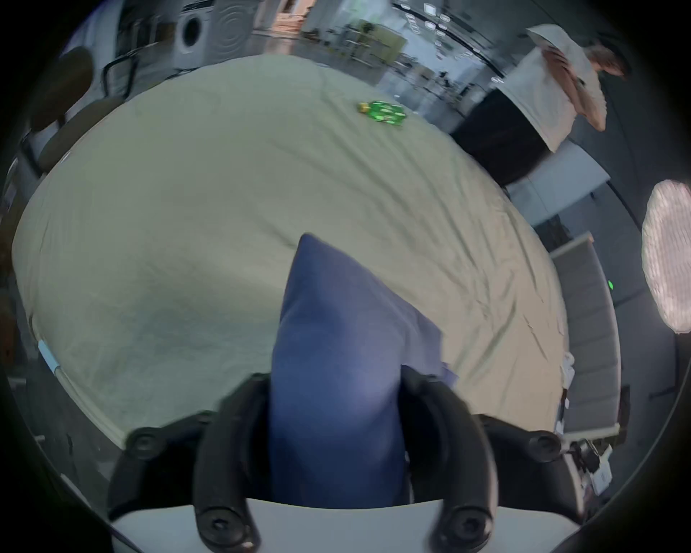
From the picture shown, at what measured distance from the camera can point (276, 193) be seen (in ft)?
0.739

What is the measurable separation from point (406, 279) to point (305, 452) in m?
0.227

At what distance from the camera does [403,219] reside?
11.84 inches

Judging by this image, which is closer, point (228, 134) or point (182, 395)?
point (182, 395)

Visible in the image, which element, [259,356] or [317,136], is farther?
[317,136]

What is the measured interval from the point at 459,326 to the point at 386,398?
0.796 ft

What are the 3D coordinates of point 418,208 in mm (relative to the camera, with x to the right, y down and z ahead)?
(126, -120, 331)

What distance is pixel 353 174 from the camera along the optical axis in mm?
295

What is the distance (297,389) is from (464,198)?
0.566m

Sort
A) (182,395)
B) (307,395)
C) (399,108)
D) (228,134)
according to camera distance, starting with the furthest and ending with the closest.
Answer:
1. (399,108)
2. (228,134)
3. (182,395)
4. (307,395)

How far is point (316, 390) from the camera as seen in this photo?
0.073 meters

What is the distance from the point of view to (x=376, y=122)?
16.66 inches

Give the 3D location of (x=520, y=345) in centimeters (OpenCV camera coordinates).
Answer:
(42.1, 16.5, 35.7)

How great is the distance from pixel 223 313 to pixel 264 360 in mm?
55

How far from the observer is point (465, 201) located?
0.454 meters

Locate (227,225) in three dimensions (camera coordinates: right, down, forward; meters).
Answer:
(-0.124, -0.054, 0.188)

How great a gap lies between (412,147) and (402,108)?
6.50 inches

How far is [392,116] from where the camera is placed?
1.472ft

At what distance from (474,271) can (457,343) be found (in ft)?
0.517

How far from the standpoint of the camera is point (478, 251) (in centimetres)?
37.8

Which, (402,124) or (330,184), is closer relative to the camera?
(330,184)

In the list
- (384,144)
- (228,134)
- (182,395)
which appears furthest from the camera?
(384,144)

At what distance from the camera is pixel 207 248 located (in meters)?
0.172
